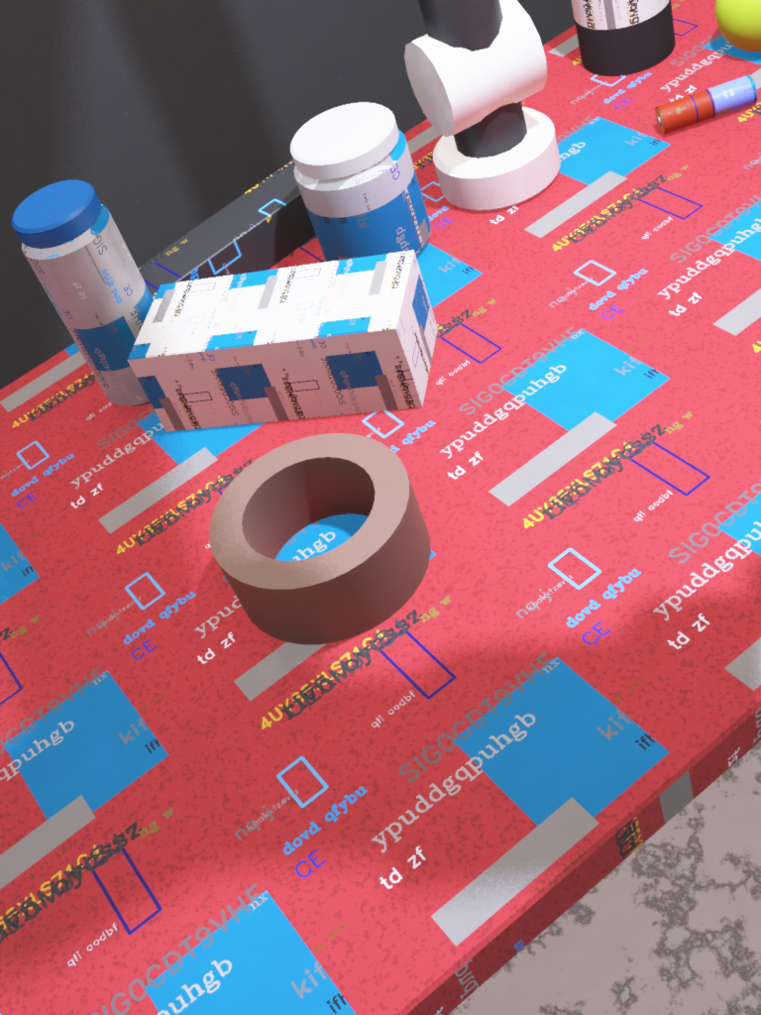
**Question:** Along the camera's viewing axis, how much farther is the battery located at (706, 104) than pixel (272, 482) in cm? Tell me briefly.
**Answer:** Just about 19.4cm.

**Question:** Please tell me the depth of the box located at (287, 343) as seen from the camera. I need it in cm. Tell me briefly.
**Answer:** 74.6cm.

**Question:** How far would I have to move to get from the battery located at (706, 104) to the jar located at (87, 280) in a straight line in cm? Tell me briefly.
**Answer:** roughly 46.1cm

